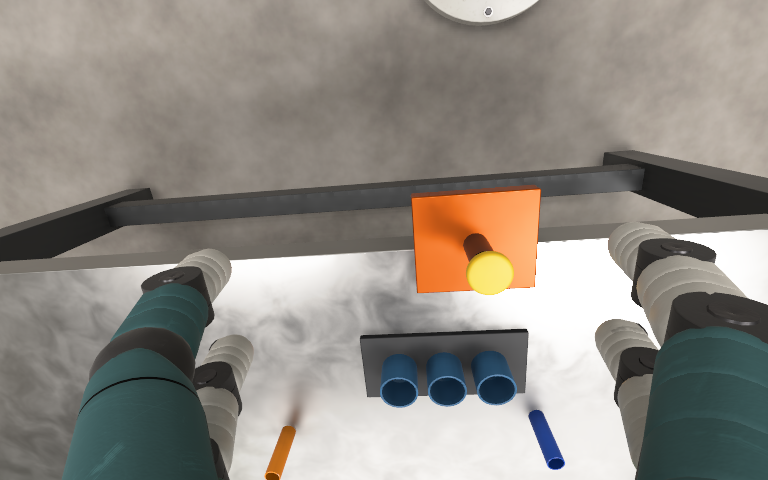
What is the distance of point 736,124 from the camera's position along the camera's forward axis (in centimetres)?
112.3

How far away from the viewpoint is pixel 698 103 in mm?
1109

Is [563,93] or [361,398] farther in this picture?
[563,93]

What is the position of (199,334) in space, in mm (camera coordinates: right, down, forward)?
(-47, 24, 93)

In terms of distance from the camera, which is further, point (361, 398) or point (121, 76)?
point (121, 76)

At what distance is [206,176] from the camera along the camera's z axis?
1.275 m

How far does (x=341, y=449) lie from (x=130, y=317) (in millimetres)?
575

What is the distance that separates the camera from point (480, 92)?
3.713 feet

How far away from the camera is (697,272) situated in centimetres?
8.2

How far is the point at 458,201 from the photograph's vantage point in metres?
0.400

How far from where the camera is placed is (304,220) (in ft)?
4.304

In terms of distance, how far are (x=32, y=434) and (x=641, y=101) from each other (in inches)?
64.46

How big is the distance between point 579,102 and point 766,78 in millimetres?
529

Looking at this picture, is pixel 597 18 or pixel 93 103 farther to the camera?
pixel 93 103

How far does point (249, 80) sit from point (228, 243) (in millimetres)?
578

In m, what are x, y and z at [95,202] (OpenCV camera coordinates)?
(-0.886, -0.115, 1.120)

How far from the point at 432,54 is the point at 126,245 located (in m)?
1.299

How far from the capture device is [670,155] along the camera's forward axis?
3.823 feet

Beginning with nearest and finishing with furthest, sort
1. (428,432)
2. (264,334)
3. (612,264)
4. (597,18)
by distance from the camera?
(612,264) < (264,334) < (428,432) < (597,18)

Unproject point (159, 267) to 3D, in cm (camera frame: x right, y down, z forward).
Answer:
(-29.2, 3.6, 47.5)

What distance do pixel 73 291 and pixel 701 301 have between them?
0.646 meters

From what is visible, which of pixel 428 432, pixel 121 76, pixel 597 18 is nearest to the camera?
pixel 428 432

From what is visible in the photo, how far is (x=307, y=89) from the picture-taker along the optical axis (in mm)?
1157
